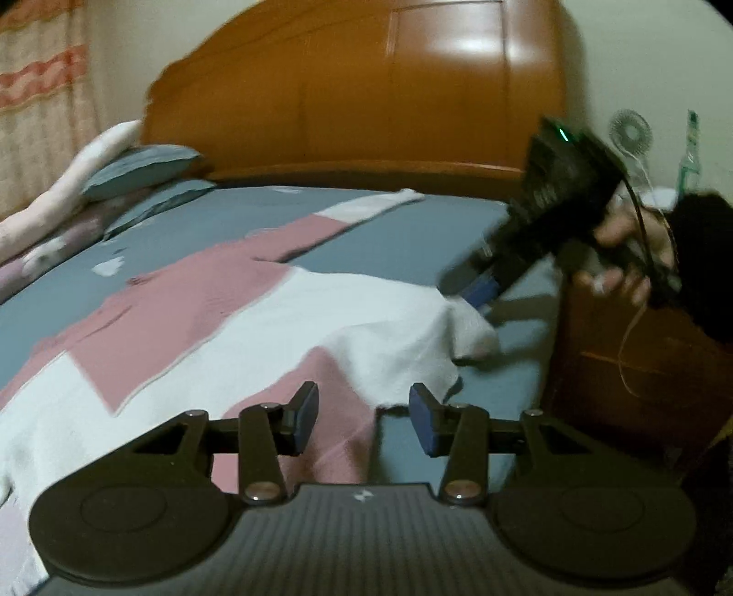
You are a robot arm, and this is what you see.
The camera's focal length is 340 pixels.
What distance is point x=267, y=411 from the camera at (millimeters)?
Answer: Depth: 110 millimeters.
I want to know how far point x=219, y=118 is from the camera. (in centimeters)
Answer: Looks like 95.7 centimeters.
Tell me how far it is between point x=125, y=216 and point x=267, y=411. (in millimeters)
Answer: The distance is about 1065 millimeters.
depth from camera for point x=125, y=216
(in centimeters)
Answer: Estimated at 84.6 centimeters.
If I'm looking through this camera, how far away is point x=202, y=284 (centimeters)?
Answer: That's 41.9 centimeters.
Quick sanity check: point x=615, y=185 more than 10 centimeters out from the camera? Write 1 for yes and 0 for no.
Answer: 1
